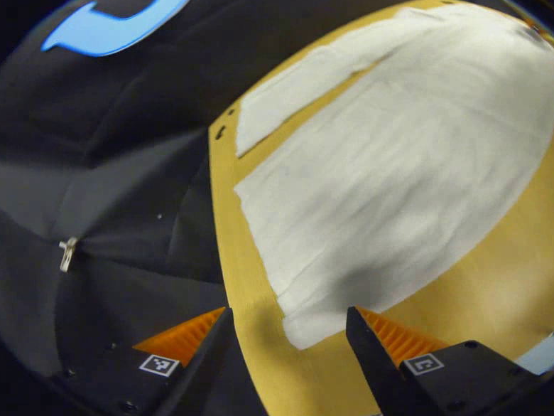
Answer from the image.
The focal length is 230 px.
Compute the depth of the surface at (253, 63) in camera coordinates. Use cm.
about 48 cm
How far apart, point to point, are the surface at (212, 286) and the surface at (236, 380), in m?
about 0.33 m
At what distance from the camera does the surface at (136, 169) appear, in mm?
about 542 mm
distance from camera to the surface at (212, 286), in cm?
about 65 cm
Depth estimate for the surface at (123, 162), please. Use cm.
about 52 cm
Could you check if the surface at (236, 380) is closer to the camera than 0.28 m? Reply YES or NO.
NO
